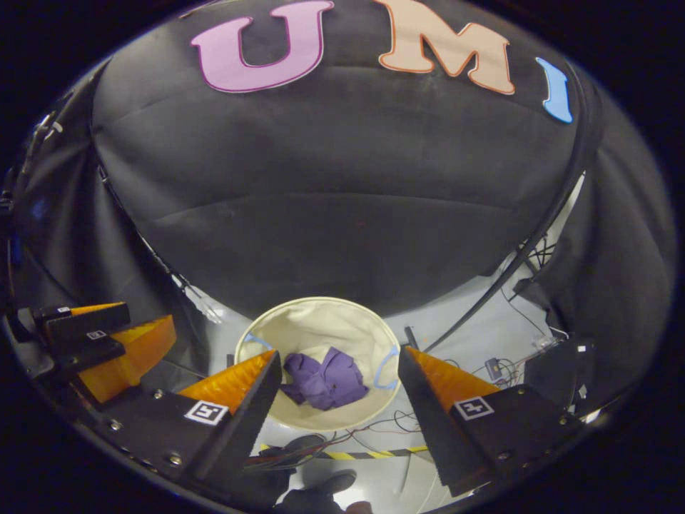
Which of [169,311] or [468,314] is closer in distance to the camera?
[468,314]

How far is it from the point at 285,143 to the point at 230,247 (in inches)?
13.34

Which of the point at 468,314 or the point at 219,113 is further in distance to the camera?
the point at 468,314

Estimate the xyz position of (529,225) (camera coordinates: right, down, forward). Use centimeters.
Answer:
(73.4, -14.7, 66.1)

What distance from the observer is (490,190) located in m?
0.504

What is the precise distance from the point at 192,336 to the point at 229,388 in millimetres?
860

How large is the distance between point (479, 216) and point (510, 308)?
78.9cm

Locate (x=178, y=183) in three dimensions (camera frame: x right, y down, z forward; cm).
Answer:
(-38.9, -20.2, 41.5)

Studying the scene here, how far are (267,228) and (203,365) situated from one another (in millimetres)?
735

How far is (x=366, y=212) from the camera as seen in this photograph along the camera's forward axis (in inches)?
21.38

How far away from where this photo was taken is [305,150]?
1.405ft

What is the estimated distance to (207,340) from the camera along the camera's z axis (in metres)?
0.854

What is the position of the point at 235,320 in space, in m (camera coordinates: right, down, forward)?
(-0.512, 0.346, 0.971)

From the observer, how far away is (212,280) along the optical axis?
0.638 m

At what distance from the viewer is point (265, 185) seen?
18.61 inches

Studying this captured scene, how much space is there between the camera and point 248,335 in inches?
18.15

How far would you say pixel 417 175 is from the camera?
48.0 cm

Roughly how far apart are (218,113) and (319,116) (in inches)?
8.48

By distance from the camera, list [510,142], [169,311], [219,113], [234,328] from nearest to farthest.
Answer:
[219,113] < [510,142] < [169,311] < [234,328]

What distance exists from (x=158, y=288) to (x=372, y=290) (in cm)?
73.0

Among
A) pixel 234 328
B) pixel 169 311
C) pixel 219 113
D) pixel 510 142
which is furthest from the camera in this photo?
pixel 234 328

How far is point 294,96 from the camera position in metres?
0.337

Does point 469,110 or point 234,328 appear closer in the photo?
point 469,110
